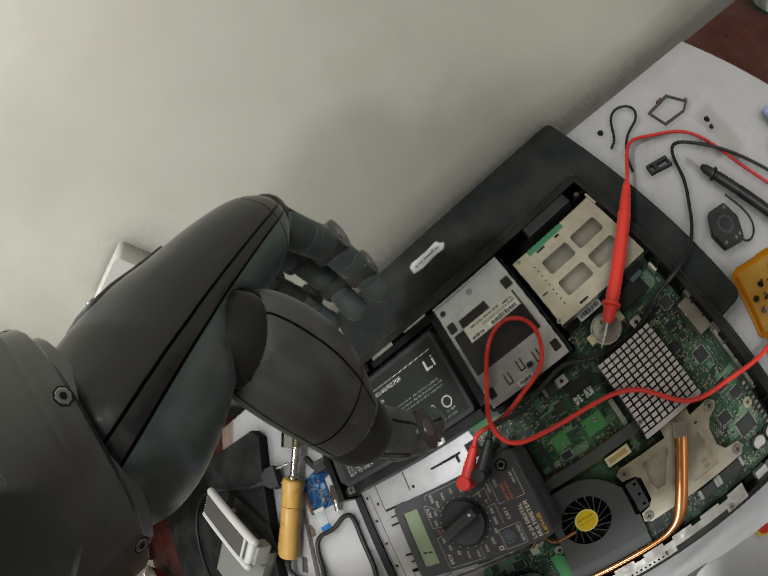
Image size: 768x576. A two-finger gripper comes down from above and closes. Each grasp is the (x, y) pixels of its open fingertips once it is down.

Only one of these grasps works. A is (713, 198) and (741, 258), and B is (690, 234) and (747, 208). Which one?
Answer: A

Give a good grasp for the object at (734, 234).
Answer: [[707, 198], [740, 261]]

